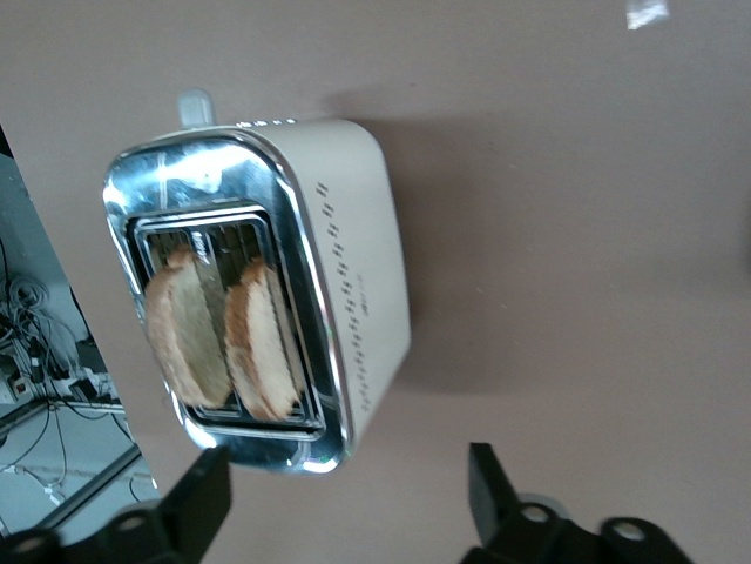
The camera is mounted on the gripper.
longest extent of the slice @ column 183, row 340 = 4 inches
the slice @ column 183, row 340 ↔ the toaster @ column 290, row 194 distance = 4 inches
